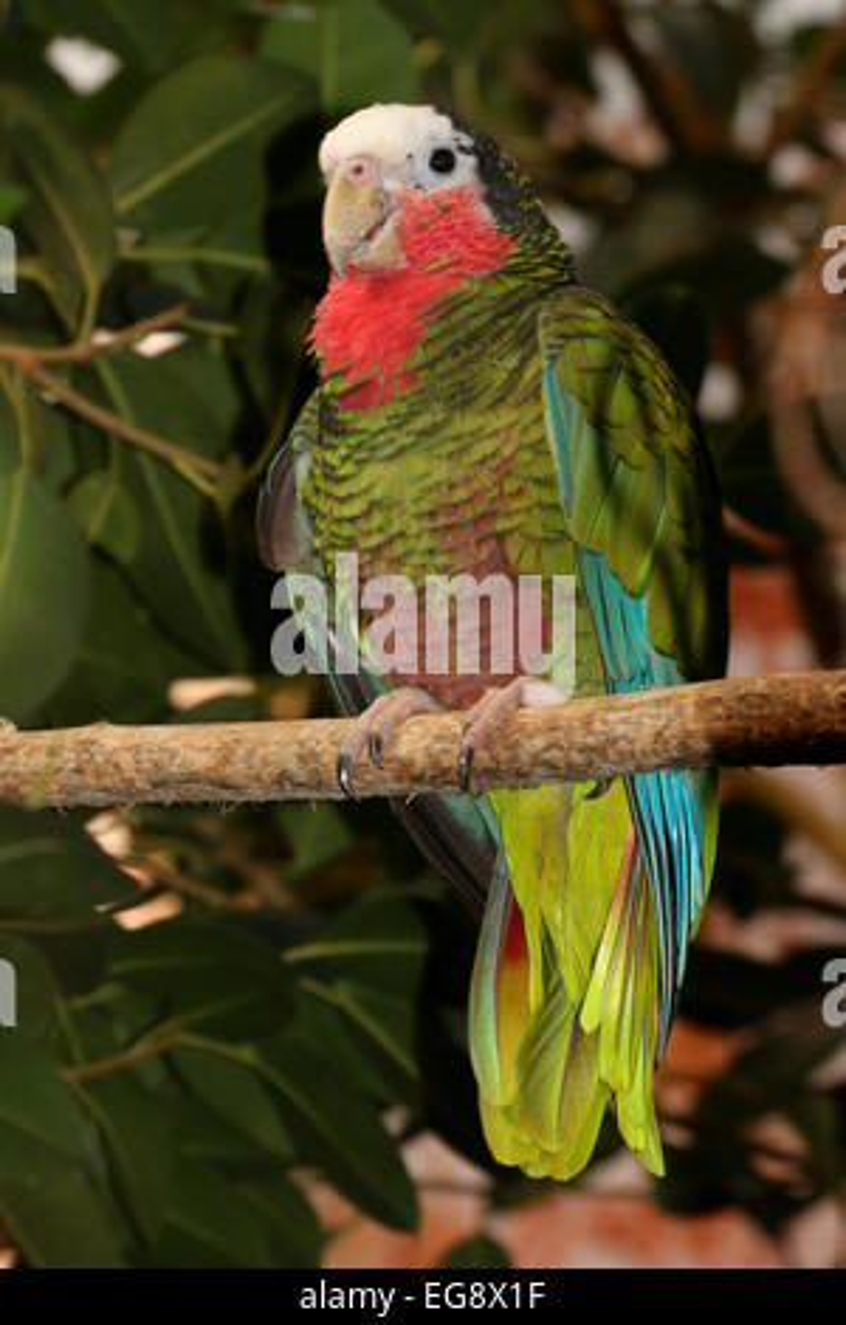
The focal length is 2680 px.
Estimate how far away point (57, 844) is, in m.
0.740
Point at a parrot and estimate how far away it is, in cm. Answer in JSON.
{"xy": [511, 494], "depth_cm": 72.5}
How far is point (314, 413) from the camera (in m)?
0.751
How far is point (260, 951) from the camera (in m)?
0.777
